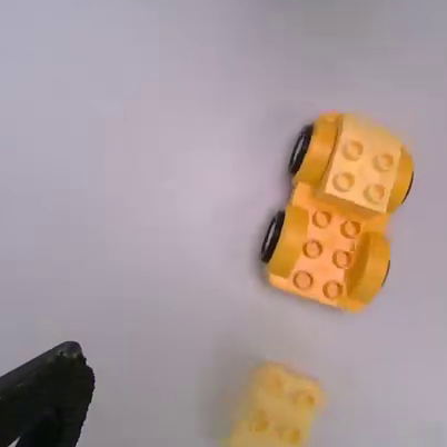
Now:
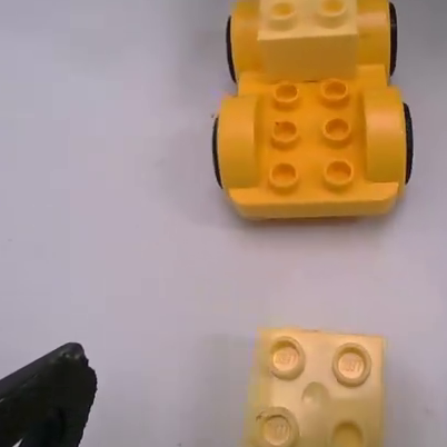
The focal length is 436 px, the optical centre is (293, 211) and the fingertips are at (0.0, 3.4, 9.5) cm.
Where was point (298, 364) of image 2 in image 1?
[279, 393]
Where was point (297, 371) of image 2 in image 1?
[277, 396]
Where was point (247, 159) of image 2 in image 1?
[289, 262]
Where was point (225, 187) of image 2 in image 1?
[268, 268]
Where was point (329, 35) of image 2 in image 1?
[367, 207]
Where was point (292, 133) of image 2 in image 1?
[318, 251]
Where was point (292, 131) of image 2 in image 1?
[319, 249]
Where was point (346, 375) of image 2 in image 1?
[300, 405]
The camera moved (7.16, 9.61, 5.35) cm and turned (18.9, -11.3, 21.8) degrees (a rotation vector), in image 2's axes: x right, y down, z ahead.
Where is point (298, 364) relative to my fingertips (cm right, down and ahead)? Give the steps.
Same point in image 1: (279, 393)
Lens distortion: small
Without the rotation = (279, 393) rotated by (-18.9, 11.3, -21.8) degrees = (492, 575)
Disparity in y = 575 - 364 = 211 px
Pixels from centre = 575 - 211 = 364 px
Depth = (focal length * move down - pixels from centre * move ahead) / disparity = (436 * 9.61 - 364 * 5.35) / 211 = (4189.96 - 1947.4) / 211 = 2242.56 / 211 = 10.6 cm
Right of the camera = (x - centre x) * depth / focal length = (298 - 293) * 10.6 / 436 = 0.1 cm
Down from the camera = (y - centre y) * depth / focal length = (364 - 211) * 10.6 / 436 = 3.7 cm
From the fingertips = (right, down, depth) - fingertips = (0.1, 3.7, 10.6) - (0.0, 3.4, 9.5) = (0.1, 0.3, 1.1) cm
Would the fingertips close on that exact spot? maybe
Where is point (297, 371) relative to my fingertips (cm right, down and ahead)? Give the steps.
Same point in image 1: (277, 396)
Lens distortion: small
Without the rotation = (277, 396) rotated by (-18.9, 11.3, -21.8) degrees = (491, 580)
Disparity in y = 580 - 371 = 209 px
Pixels from centre = 580 - 211 = 369 px
Depth = (focal length * move down - pixels from centre * move ahead) / disparity = (436 * 9.61 - 369 * 5.35) / 209 = (4189.96 - 1974.15) / 209 = 2215.81 / 209 = 10.6 cm
Right of the camera = (x - centre x) * depth / focal length = (297 - 293) * 10.6 / 436 = 0.1 cm
Down from the camera = (y - centre y) * depth / focal length = (371 - 211) * 10.6 / 436 = 3.9 cm
From the fingertips = (right, down, depth) - fingertips = (0.1, 3.9, 10.6) - (0.0, 3.4, 9.5) = (0.1, 0.5, 1.1) cm
Would the fingertips close on that exact spot? maybe
